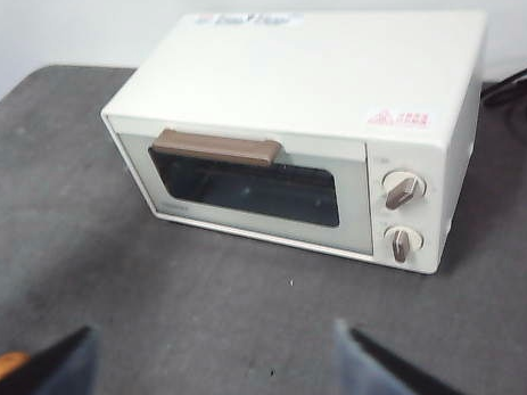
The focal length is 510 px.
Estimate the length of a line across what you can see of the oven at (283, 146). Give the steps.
Real size ~ 26.3 cm
Edges: (264, 240), (311, 12)
Size in the image = sqrt((311 - 264)**2 + (240 - 12)**2) = 233 px
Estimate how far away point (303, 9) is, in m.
0.761
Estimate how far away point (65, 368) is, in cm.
10.5
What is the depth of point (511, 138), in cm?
65.9
